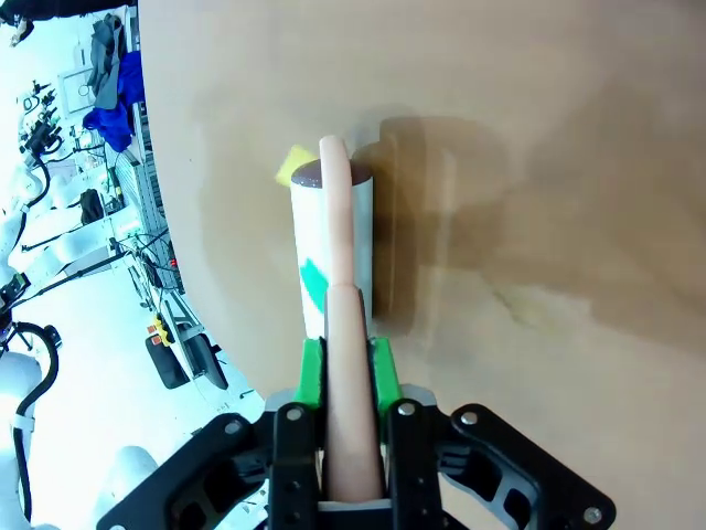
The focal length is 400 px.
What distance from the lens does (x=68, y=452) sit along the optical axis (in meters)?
2.168

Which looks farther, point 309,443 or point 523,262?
point 523,262

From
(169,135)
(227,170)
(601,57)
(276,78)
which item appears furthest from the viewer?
(169,135)

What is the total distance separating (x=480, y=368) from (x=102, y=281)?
358.1 cm

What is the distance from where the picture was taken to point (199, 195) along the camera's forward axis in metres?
0.427

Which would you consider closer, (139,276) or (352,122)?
(352,122)

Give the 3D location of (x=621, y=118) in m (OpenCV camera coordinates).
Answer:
(0.082, -0.047, 0.096)

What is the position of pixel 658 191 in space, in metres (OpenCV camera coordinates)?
(0.093, -0.024, 0.095)

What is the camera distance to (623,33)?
0.273ft

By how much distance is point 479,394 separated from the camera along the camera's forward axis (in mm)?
190

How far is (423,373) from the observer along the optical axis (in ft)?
0.725

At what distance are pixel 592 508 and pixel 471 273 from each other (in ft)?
0.371

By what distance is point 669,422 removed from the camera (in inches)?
4.31

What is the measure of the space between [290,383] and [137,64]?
120.9cm

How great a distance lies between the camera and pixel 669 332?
104mm

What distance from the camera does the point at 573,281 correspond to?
0.130 m

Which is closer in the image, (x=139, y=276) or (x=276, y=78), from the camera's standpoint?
(x=276, y=78)

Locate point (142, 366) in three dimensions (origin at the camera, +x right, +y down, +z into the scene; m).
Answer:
(-1.627, 0.727, 2.727)

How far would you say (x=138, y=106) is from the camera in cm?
113.3

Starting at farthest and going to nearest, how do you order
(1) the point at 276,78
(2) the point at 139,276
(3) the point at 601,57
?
(2) the point at 139,276 → (1) the point at 276,78 → (3) the point at 601,57

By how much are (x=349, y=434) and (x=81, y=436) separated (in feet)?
10.432

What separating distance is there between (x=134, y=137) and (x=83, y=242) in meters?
0.465

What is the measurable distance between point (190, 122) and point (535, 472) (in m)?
0.416
